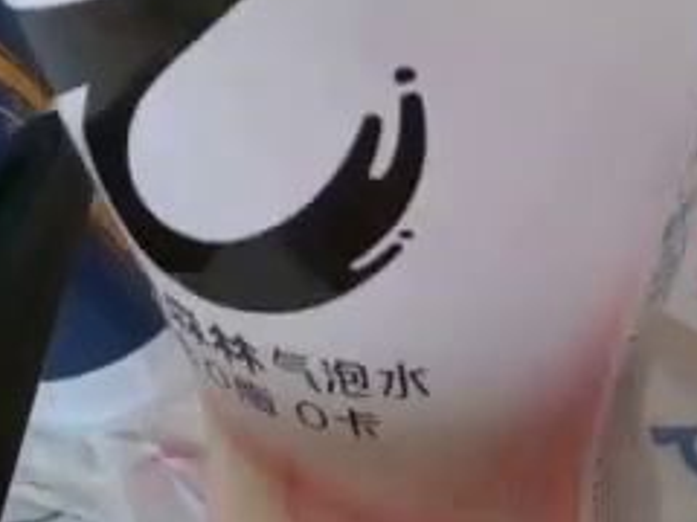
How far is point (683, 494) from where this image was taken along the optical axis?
0.189m

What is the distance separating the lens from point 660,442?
20.0 cm

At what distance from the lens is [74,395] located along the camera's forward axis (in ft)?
0.650

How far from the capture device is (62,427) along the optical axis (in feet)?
0.671
